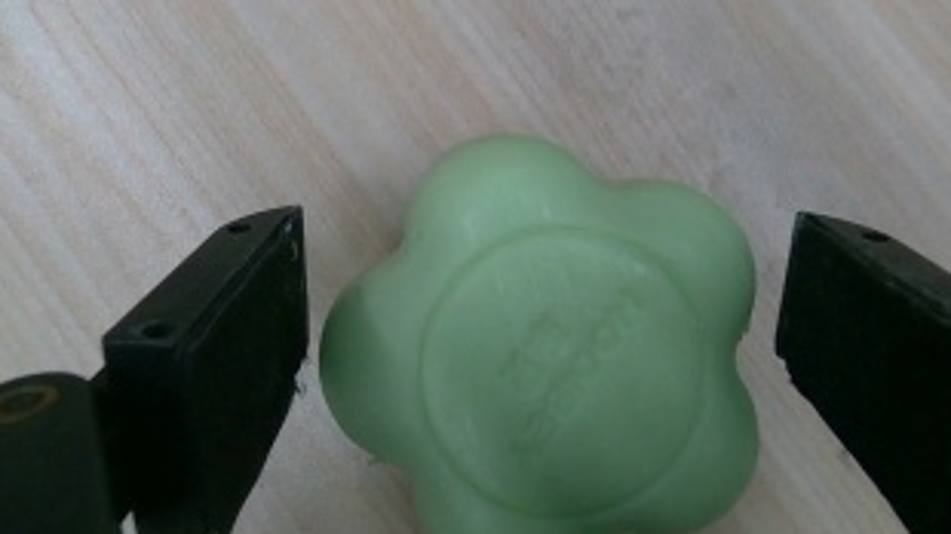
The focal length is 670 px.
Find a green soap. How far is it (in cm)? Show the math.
Pixel: (529, 375)
Endpoints: (323, 349), (734, 349)
Size in the image = 734 - 323 = 411 px
Real size ≈ 5.8 cm
Depth = focal length · real size / size in the image = 670 · 5.8 / 411 = 9.5 cm
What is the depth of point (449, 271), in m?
0.090
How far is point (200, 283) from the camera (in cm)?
7.1
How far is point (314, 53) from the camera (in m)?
0.123
